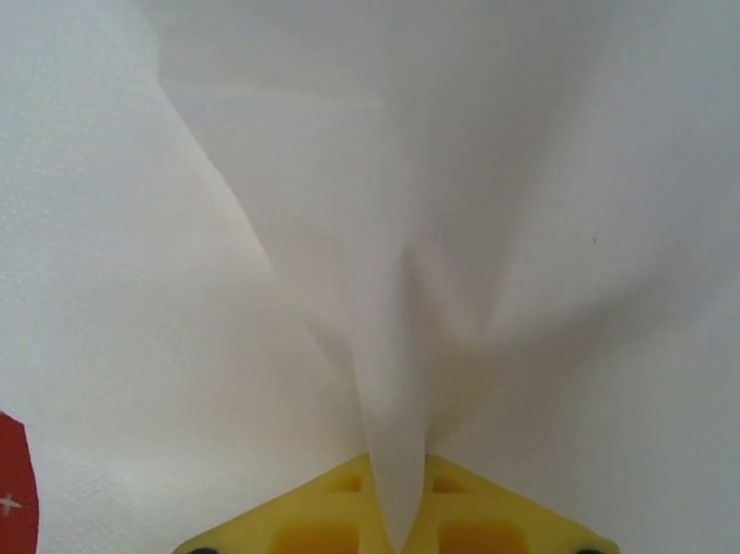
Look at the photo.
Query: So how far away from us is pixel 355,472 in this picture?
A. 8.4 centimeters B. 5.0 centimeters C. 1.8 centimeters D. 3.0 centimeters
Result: A
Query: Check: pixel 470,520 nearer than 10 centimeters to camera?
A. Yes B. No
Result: A
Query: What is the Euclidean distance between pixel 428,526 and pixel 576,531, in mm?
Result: 18 millimeters.
